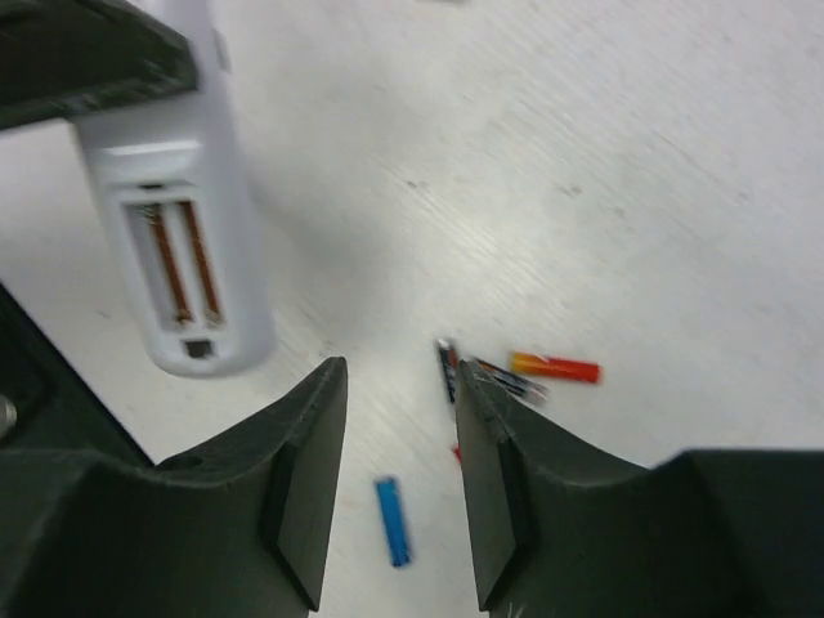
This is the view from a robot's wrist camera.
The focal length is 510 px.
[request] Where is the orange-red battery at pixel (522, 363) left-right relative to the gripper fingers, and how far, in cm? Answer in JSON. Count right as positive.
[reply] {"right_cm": 5.8}
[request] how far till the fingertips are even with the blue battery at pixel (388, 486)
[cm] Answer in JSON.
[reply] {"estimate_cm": 1.6}
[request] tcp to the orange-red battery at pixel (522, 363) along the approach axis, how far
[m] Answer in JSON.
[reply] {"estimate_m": 0.056}
